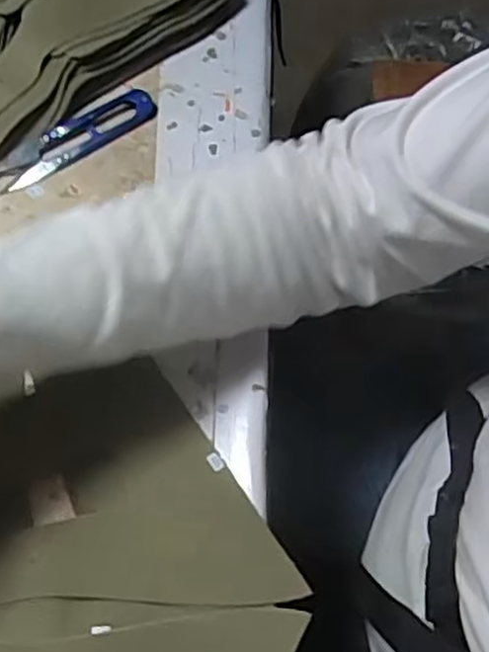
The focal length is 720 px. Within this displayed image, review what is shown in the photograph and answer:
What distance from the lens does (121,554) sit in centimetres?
32.1

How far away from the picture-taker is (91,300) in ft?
0.897

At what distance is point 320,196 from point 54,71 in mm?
199

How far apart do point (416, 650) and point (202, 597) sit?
0.137 m

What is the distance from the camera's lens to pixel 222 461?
13.58 inches

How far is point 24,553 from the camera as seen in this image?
321 mm

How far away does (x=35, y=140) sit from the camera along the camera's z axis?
0.426 metres

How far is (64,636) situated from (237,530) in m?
0.086

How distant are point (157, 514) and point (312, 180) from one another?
16.8cm

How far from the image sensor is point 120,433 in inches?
13.70

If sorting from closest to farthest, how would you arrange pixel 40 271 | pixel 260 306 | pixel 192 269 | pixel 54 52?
pixel 40 271 → pixel 192 269 → pixel 260 306 → pixel 54 52

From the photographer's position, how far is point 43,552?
0.320 meters

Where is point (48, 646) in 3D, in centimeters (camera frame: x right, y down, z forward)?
(-8.3, 13.6, 30.3)

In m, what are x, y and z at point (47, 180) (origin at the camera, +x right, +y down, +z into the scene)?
(-0.115, -0.085, 0.419)

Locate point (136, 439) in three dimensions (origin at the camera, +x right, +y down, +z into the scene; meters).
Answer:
(-0.052, 0.055, 0.348)

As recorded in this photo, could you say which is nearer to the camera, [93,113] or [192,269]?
[192,269]

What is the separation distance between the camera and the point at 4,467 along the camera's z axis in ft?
1.129

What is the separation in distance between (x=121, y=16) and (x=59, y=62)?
1.80 inches

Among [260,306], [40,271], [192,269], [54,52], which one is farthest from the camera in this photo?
[54,52]

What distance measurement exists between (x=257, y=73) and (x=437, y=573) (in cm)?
31.4

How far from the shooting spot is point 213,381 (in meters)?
0.368

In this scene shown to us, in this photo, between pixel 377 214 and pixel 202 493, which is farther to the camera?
pixel 202 493

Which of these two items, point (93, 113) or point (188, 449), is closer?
point (188, 449)
